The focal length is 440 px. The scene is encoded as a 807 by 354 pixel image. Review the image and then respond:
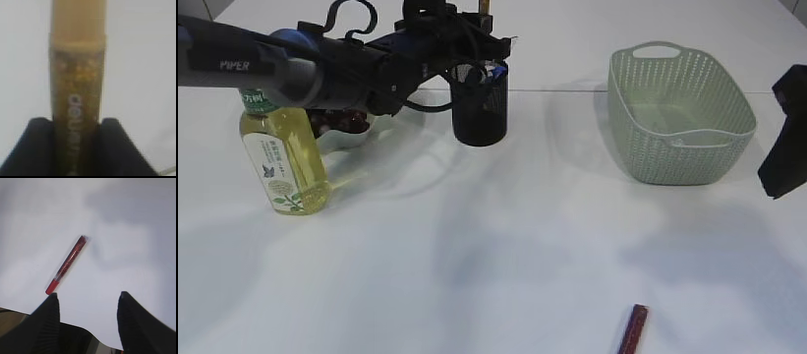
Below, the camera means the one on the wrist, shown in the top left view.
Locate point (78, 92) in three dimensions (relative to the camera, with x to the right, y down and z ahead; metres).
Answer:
(-0.002, 0.001, 0.105)

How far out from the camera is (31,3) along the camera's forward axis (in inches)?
21.82

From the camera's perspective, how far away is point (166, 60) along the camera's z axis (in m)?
0.471

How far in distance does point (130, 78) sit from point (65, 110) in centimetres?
33.7

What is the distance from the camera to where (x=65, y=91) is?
0.347ft

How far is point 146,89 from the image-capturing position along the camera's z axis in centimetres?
42.9

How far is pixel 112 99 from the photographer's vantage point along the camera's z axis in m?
0.412

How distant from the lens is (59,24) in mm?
100

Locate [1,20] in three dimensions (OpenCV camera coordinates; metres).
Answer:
(-0.101, -0.079, 0.513)

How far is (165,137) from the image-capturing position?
378 millimetres

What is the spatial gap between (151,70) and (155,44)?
0.165ft

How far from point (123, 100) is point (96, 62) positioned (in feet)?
1.016

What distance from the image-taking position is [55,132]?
0.112m

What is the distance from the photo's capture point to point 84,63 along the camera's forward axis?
10.3 centimetres

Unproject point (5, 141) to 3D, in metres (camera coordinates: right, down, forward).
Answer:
(-0.065, 0.042, 0.359)
